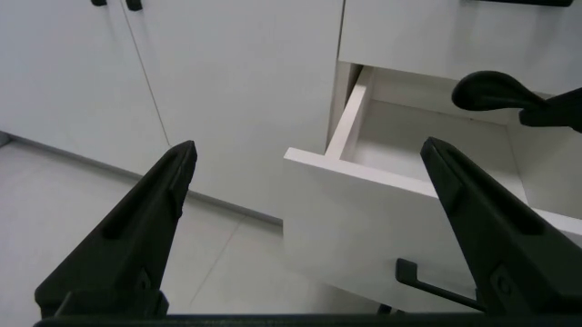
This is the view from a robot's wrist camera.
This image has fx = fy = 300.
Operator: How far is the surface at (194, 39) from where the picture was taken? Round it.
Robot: 0.50 metres
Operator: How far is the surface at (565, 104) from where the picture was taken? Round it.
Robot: 0.25 metres
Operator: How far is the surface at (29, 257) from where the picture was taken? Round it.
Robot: 0.74 metres
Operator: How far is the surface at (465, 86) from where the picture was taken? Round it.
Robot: 0.25 metres
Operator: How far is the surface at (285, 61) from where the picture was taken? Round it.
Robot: 0.47 metres
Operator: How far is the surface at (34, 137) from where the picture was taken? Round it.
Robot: 0.89 metres
